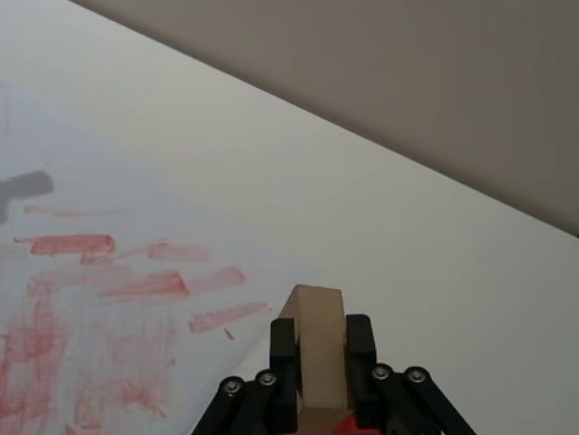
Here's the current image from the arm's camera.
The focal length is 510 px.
Seen from the camera, the stamp located at (315, 346) lies at a depth of 16.6 cm.
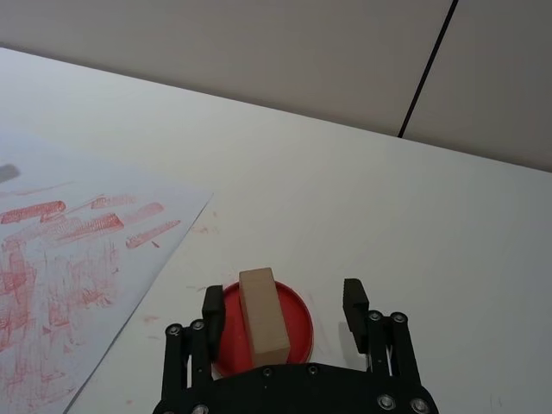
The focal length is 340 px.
Seen from the camera, the white table located at (388, 216) lies at a depth of 29.3 cm.
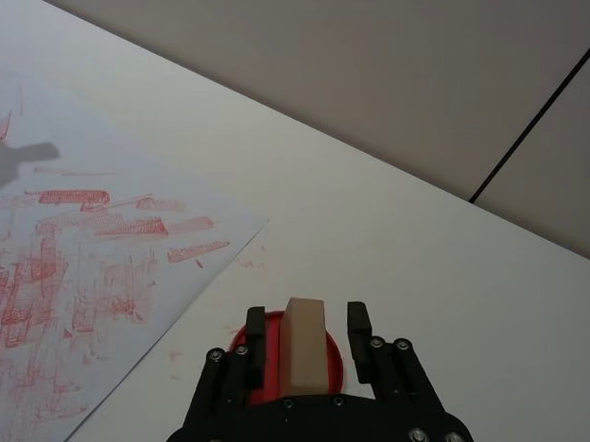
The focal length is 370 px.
Seen from the camera, the surface at (505, 173) lies at a depth of 33.9 cm.
